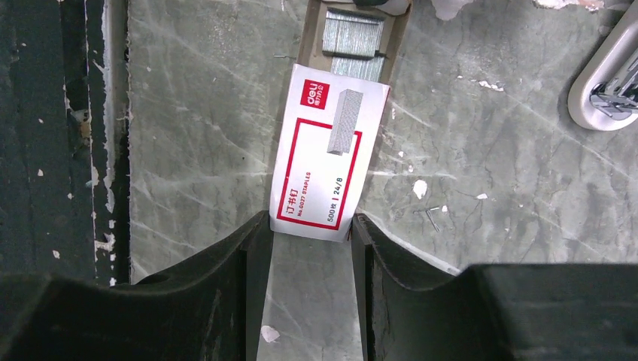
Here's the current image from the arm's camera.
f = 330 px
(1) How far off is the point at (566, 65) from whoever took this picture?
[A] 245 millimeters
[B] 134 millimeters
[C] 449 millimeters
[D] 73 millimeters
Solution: B
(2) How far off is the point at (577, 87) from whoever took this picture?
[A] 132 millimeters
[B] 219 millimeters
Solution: A
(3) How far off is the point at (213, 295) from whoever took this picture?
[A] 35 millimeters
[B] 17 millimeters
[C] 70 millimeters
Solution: C
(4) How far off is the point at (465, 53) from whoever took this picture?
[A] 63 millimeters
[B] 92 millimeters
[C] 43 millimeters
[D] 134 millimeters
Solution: D
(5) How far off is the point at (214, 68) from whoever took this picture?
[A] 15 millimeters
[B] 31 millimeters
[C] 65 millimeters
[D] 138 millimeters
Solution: D
